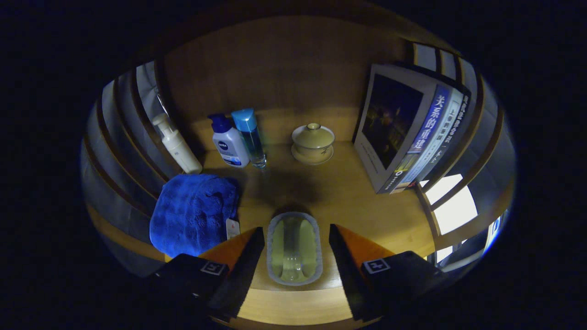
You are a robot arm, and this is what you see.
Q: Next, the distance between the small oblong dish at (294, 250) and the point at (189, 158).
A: ~30.1 centimetres
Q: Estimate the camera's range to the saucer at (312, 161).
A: ~30.3 centimetres
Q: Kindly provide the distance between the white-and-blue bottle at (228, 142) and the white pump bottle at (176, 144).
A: ~12.2 centimetres
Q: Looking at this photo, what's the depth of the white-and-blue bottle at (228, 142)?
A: ~25.4 centimetres
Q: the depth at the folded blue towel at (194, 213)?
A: ~17.1 centimetres
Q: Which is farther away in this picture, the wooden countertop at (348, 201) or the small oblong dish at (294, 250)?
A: the wooden countertop
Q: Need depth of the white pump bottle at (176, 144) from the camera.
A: ~23.0 centimetres
